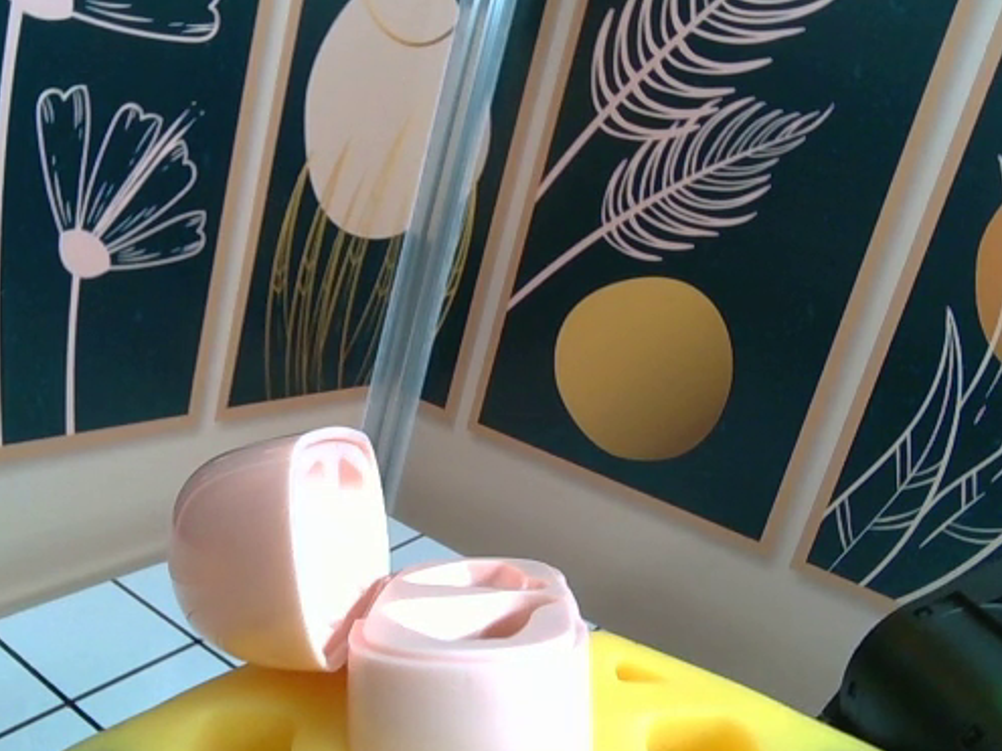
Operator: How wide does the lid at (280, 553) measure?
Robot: 22 millimetres, roughly.
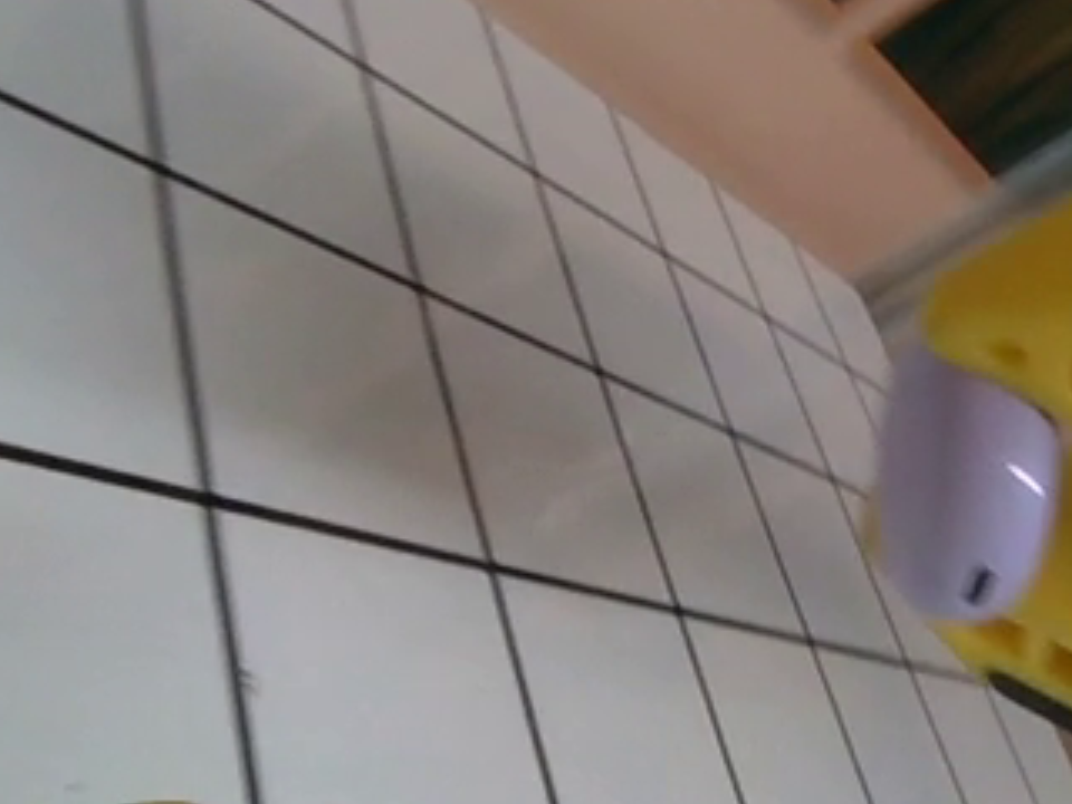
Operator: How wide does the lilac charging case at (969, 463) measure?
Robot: 27 millimetres, roughly.
